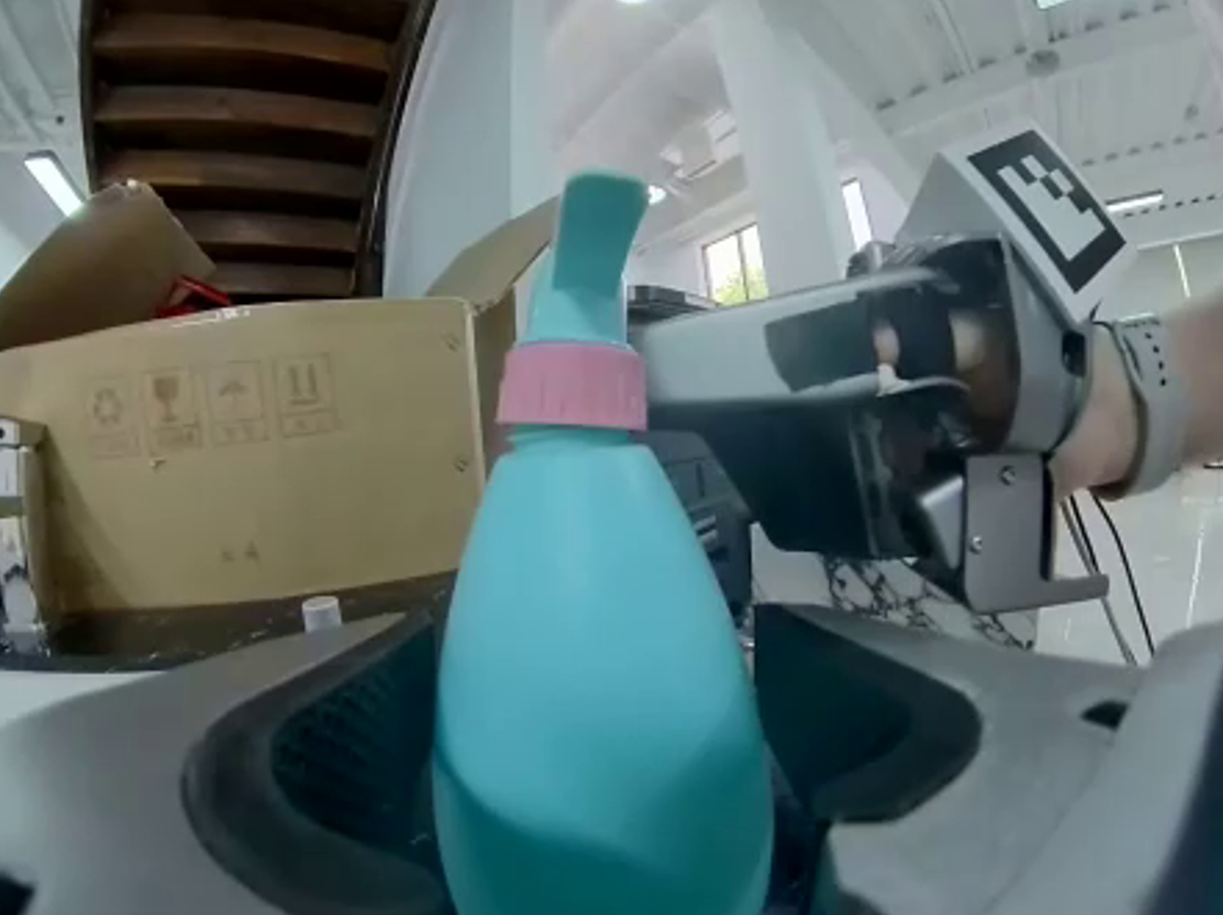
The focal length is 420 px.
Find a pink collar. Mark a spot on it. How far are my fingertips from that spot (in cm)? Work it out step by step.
Where the fingertips would meet: pixel (617, 607), depth ≈ 11.0 cm
Pink collar: pixel (567, 386), depth ≈ 7.6 cm
Ahead = object depth - fingertip depth = 7.6 - 11.0 = -3.4 cm
Right of the fingertips ≈ -1.2 cm
Down from the fingertips ≈ -5.9 cm
Distance = √(ahead² + right² + down²) = √((-3.4)² + (-1.2)² + (-5.9)²) = 6.9 cm
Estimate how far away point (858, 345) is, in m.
0.10
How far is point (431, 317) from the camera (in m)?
0.38
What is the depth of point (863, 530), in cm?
14.3
